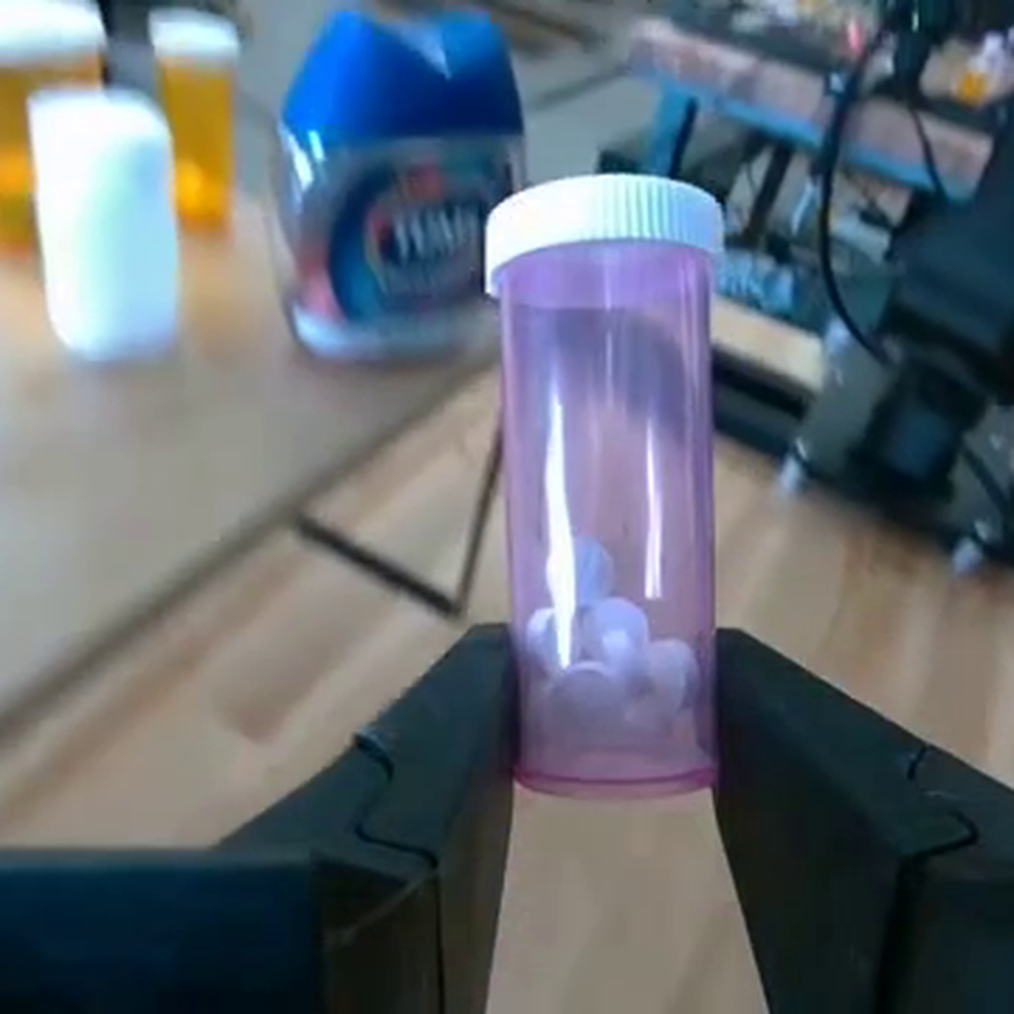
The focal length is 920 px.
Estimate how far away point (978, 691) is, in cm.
44.1
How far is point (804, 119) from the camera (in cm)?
140.4
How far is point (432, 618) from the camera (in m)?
0.41
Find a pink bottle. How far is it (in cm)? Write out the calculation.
Location: (601, 240)
Endpoints: (604, 176), (604, 795)
Apparent size = 795 - 176 = 619 px
True size ~ 6.9 cm
Depth = focal length * true size / apparent size = 920 * 6.9 / 619 = 10.3 cm
